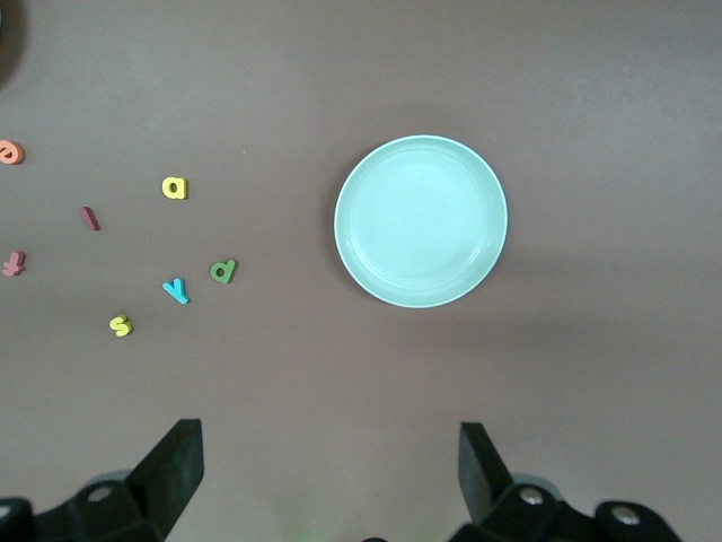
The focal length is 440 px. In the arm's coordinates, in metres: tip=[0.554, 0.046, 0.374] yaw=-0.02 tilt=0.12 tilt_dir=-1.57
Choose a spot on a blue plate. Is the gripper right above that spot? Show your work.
Blue plate: pixel (420, 223)
Going straight down, the gripper lands at: (350, 253)
Gap right in the image ≈ 0.082 m
Gap up in the image ≈ 0.034 m
Image right, in the arm's axes = (cos(yaw), sin(yaw)) = (cos(-0.02), sin(-0.02)) = (1.000, -0.020)
Image up, in the arm's axes = (-sin(yaw), cos(yaw)) = (0.020, 1.000)
Move = gap right × image right + gap up × image up = 0.082 × (1.000, -0.020) + 0.034 × (0.020, 1.000) = (0.083, 0.032) m
New position = tip + move = (0.554, 0.046) + (0.083, 0.032) = (0.637, 0.078) m
Distance to move = √(0.083² + 0.032²) = 0.089 m
Lined up (within 0.02 m)? 0.089 ≥ 0.02, so no
